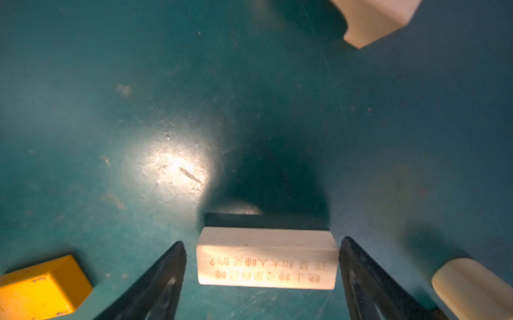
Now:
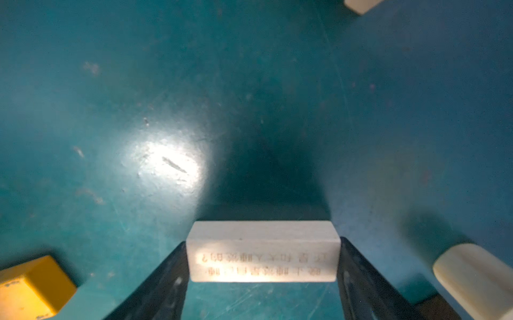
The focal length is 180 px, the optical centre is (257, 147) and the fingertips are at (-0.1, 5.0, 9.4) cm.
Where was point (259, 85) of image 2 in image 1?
[268, 106]
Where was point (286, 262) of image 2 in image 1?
[287, 269]
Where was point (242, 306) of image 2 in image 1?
[246, 312]
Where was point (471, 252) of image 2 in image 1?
[469, 267]
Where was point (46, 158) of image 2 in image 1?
[77, 165]
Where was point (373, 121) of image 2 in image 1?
[370, 140]
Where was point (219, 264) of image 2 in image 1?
[226, 267]
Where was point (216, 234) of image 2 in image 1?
[224, 240]
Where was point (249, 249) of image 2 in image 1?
[253, 254]
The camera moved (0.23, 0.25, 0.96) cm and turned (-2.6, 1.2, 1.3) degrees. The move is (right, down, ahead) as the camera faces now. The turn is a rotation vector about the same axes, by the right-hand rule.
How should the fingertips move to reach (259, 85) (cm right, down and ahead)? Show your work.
Same point in image 1: (268, 106)
Lens distortion: small
With the camera's turn undone = (268, 106) rotated by (2.6, -1.2, -1.3) degrees = (263, 97)
Shift in y = 97 − 85 = 12 px
Pixels from centre = 97 − 147 = -50 px
Depth = (focal length × move down − pixels from centre × move ahead) ÷ shift = (180 × 0.25 − (-50) × 0.96) ÷ 12 = (45 − (-48)) ÷ 12 = 93 ÷ 12 = 7.8 cm
Right of the camera ≈ 0.1 cm
Down from the camera ≈ -2.5 cm
Offset = (right, down, depth) − fingertips = (0.1, -2.5, 7.8) − (-0.1, 5.0, 9.4) = (0.2, -7.5, -1.6) cm
Is that point where the fingertips would close? no
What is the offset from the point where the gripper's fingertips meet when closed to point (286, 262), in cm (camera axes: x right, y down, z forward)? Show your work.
Same point in image 1: (287, 269)
Lens distortion: small
With the camera's turn undone = (287, 269) rotated by (2.6, -1.2, -1.3) degrees = (285, 256)
Shift in y = 256 − 262 = -6 px, too small to triangulate
Depth ≈ 8.0 cm
Right of the camera ≈ 1.3 cm
Down from the camera ≈ 4.8 cm
Offset = (right, down, depth) − fingertips = (1.3, 4.8, 8.0) − (-0.1, 5.0, 9.4) = (1.4, -0.2, -1.4) cm
Is that point where the fingertips would close? yes
